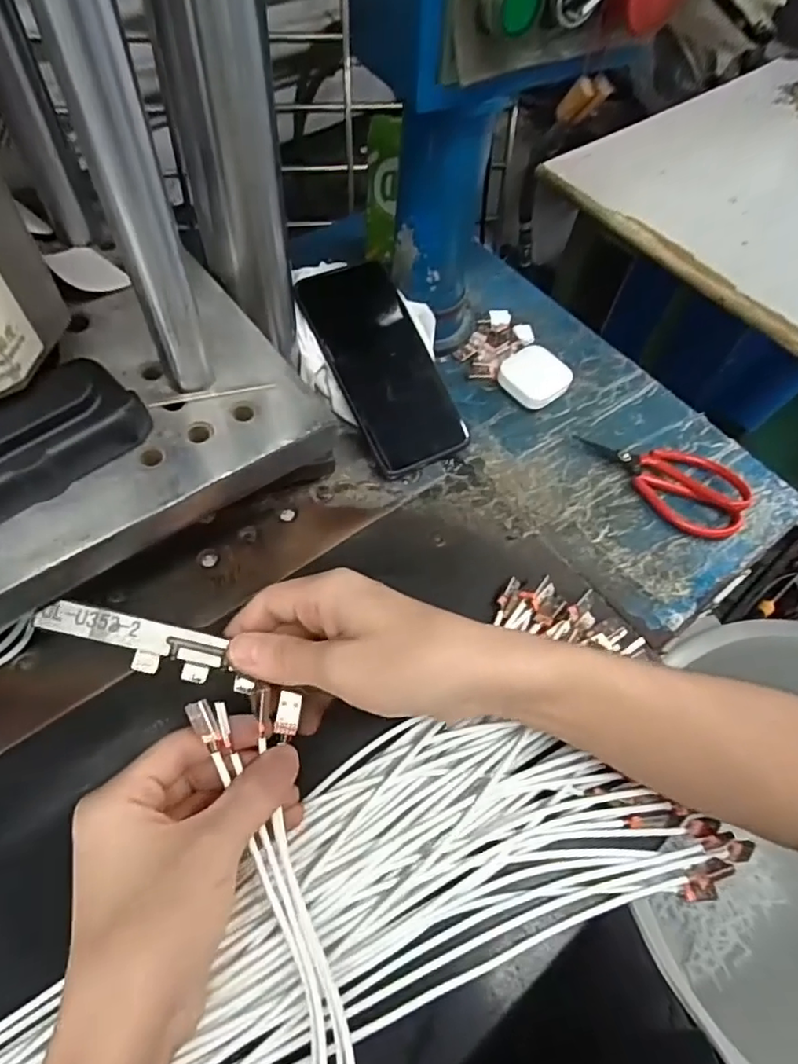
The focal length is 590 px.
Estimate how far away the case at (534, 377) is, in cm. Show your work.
Endpoints: (509, 356), (559, 398)
Physical size ≈ 5.2 cm
Size in the image = √((559 - 509)² + (398 - 356)²) = 65 px
Depth = focal length × physical size / size in the image = 590 × 5.2 / 65 = 47.2 cm
